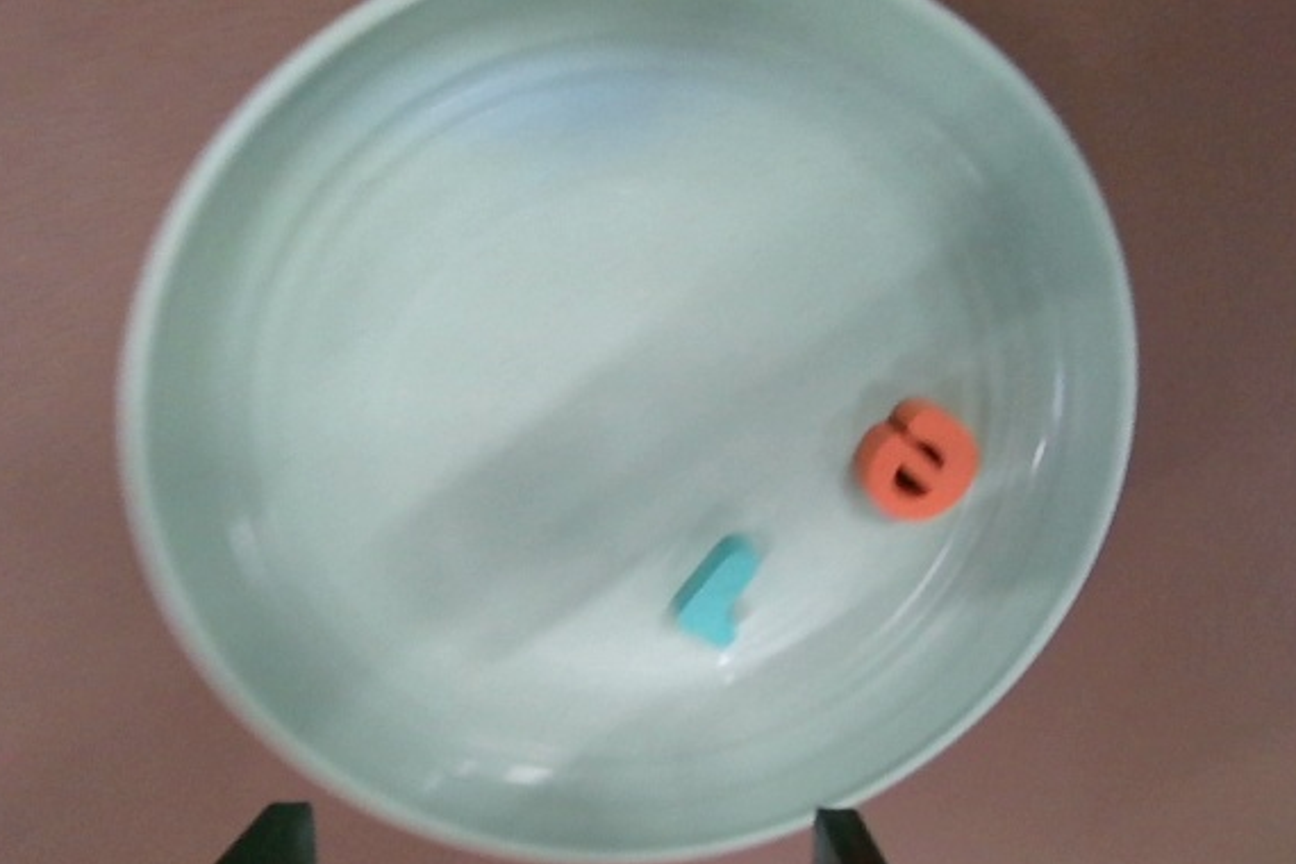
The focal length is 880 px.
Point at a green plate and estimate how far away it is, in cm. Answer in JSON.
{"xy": [310, 280], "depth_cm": 17.1}
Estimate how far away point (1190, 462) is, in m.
0.213
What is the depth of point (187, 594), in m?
0.179
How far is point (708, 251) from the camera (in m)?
0.178
